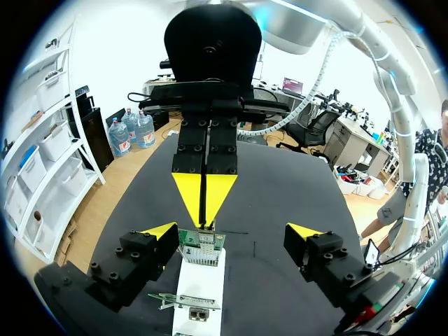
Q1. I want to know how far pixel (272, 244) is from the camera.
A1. 282 millimeters

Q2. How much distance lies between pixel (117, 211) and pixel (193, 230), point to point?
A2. 205 millimeters

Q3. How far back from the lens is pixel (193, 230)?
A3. 287 millimeters

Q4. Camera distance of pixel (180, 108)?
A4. 108 millimeters

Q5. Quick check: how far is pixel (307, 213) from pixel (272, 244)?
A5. 143 millimeters

